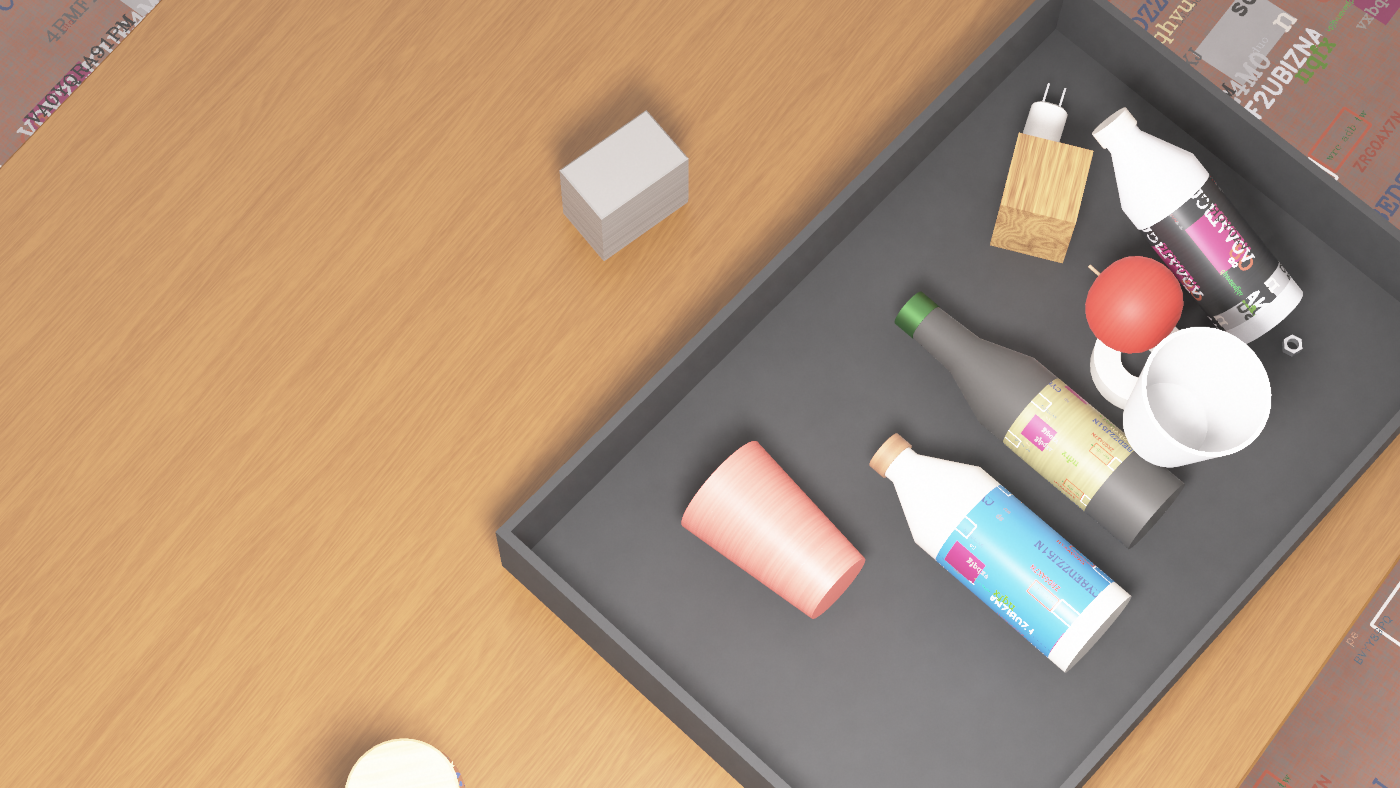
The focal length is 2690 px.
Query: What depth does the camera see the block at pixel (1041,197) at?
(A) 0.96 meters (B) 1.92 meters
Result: (B) 1.92 meters
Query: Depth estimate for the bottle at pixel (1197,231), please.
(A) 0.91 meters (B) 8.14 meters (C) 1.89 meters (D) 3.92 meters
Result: (C) 1.89 meters
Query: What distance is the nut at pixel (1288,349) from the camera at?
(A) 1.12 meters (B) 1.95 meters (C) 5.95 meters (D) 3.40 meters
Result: (B) 1.95 meters
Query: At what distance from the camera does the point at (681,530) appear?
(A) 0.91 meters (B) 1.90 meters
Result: (B) 1.90 meters
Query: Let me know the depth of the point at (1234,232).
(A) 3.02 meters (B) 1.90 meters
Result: (B) 1.90 meters
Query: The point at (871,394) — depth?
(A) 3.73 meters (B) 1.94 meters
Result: (B) 1.94 meters
